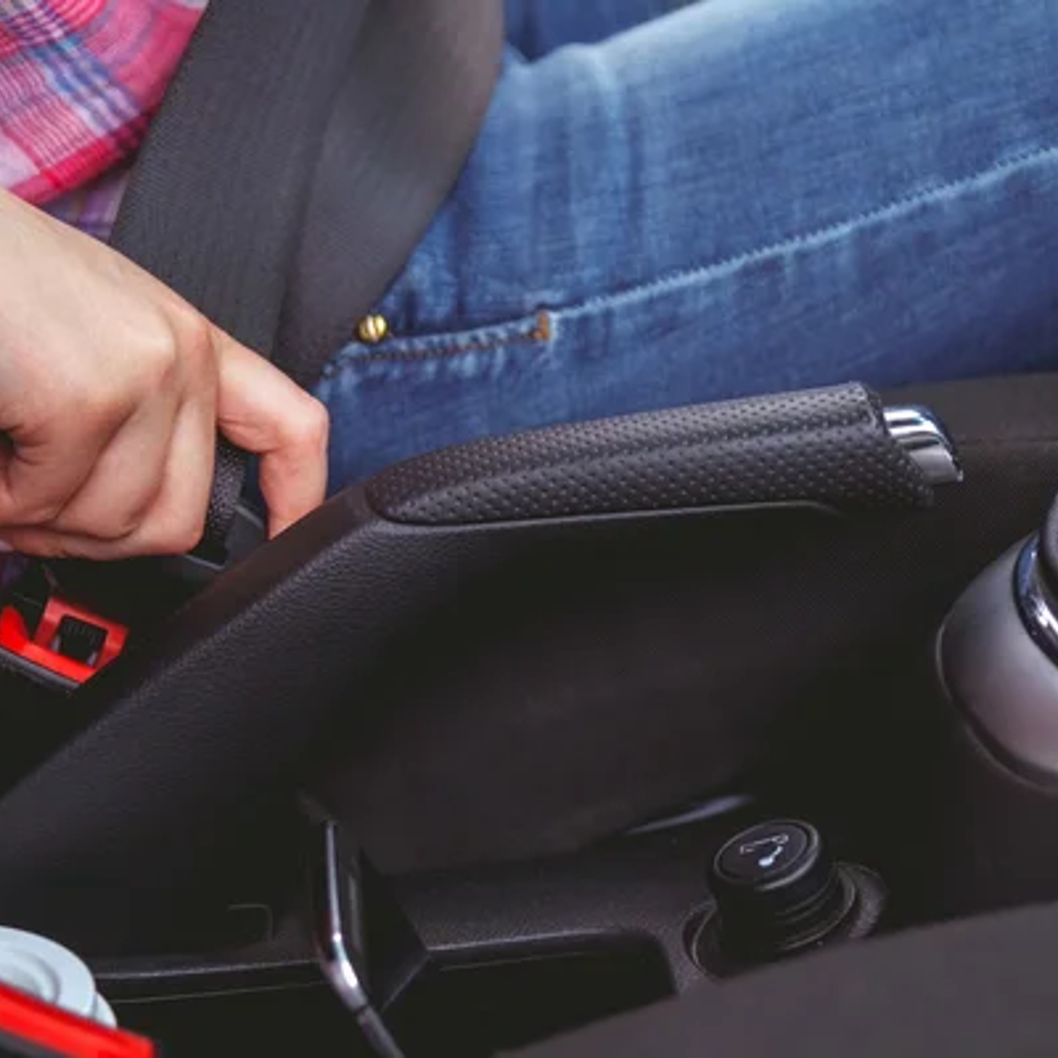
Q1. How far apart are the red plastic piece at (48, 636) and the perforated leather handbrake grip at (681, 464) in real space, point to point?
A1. 0.166 m

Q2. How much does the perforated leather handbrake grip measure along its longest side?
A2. 0.132 m

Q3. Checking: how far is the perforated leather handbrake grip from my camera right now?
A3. 0.692 m

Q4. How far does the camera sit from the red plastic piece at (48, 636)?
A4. 0.749 m

